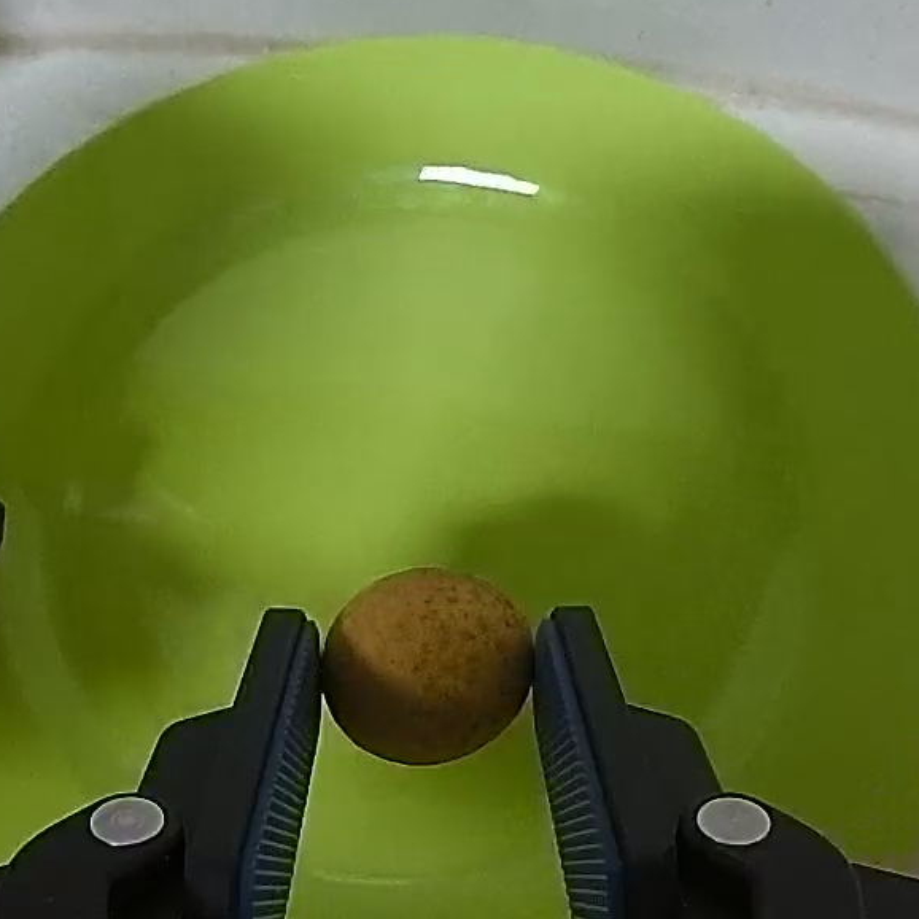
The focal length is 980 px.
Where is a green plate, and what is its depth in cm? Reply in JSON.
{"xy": [345, 315], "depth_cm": 20.2}
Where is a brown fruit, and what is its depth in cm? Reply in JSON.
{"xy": [433, 652], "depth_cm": 11.5}
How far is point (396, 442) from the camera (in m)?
0.189
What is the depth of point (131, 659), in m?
0.170
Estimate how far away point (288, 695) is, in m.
0.100
